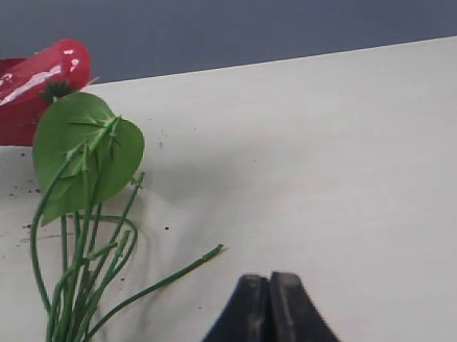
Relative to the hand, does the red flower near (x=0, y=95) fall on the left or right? left
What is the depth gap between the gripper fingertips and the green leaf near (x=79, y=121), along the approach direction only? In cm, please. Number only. 26.9
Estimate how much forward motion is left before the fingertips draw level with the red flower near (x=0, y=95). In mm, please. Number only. 335
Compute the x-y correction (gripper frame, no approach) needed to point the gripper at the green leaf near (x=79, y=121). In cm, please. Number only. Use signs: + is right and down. (-13.8, 2.4)
